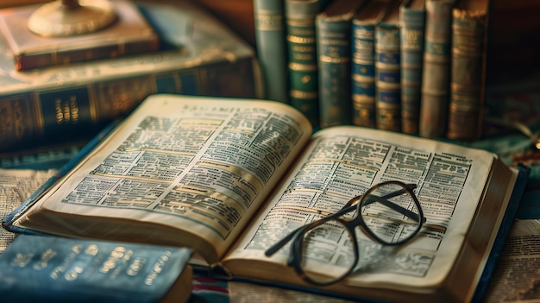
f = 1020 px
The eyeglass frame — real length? 138 millimetres
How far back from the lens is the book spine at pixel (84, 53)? 1173 millimetres
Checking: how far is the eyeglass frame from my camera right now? 882 millimetres
